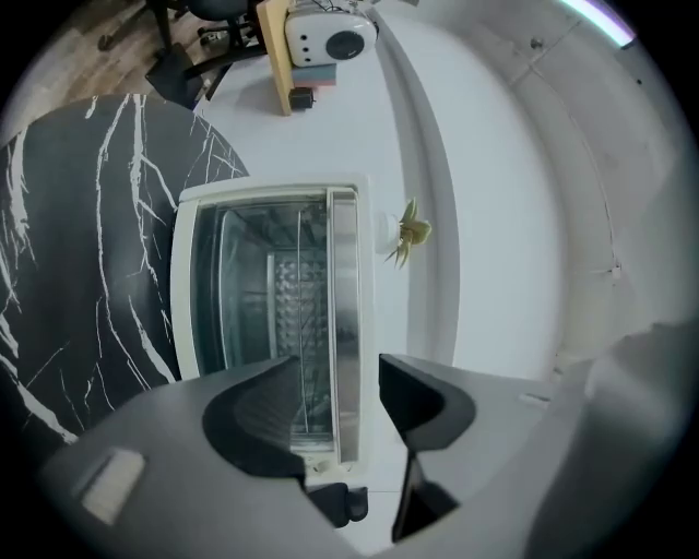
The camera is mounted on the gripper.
> Distance of the point at (291, 321) from the lens? In metres, please. Round it.
0.40 m.
> The point at (394, 300) is how far from the camera? In metres, please. Round it.
0.75 m.
> Seen from the camera, which is farther off, the toaster oven @ (262, 294) or the point at (412, 391)?
The toaster oven @ (262, 294).
> In terms of distance from the camera, by what margin does the point at (485, 311) exceed the point at (257, 244)? In metres, please. Round it.
0.34 m.
> how far away is the toaster oven @ (262, 294) from the point at (485, 311)
In metres, please. Round it.
0.92 m.
